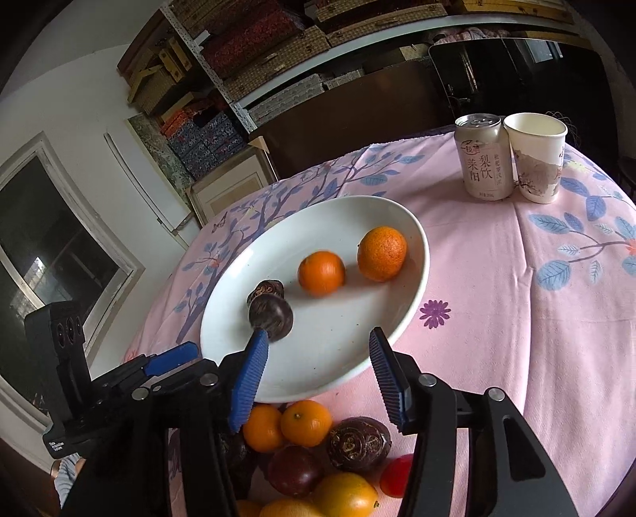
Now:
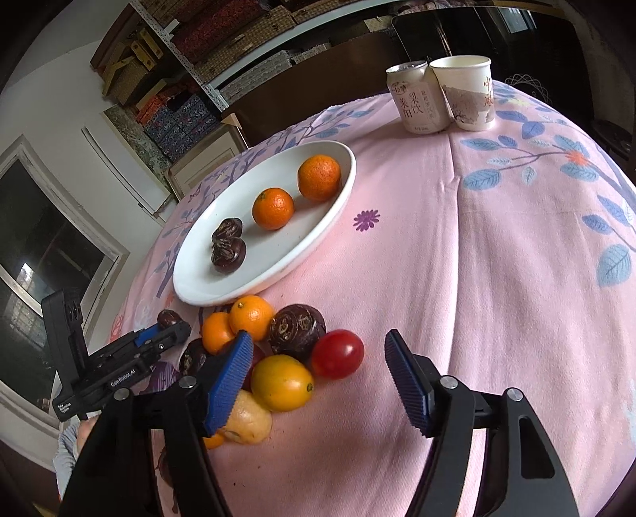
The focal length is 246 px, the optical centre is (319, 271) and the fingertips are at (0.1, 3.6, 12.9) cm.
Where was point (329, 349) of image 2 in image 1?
[398, 473]
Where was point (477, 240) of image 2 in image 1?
[548, 353]
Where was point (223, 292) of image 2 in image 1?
[268, 374]
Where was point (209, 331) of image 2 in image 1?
[253, 430]
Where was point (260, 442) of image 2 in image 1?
out of view
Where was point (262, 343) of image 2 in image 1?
[318, 449]
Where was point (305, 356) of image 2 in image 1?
[371, 474]
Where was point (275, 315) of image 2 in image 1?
[337, 427]
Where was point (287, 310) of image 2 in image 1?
[353, 426]
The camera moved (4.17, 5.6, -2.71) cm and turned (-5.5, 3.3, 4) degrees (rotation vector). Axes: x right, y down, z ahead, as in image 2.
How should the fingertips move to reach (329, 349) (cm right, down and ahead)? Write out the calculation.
Same point in image 1: (398, 473)
Lens distortion: too large to triangulate
Depth ~ 13.1 cm
Right of the camera = (x - centre x) * depth / focal length = (329 - 319) * 13.1 / 246 = 0.5 cm
Down from the camera = (y - centre y) * depth / focal length = (349 - 271) * 13.1 / 246 = 4.2 cm
Offset = (right, down, depth) - fingertips = (0.5, 4.2, 13.1) - (0.1, 3.6, 12.9) = (0.4, 0.6, 0.2) cm
If I closed now, would that point be between the fingertips? yes
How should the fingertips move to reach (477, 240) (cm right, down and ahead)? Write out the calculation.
Same point in image 1: (548, 353)
Lens distortion: too large to triangulate
Depth ~ 14.3 cm
Right of the camera ~ 10.9 cm
Down from the camera ~ -2.2 cm
Offset = (right, down, depth) - fingertips = (10.9, -2.2, 14.3) - (0.1, 3.6, 12.9) = (10.8, -5.8, 1.4) cm
If I closed now, would that point be between the fingertips? no
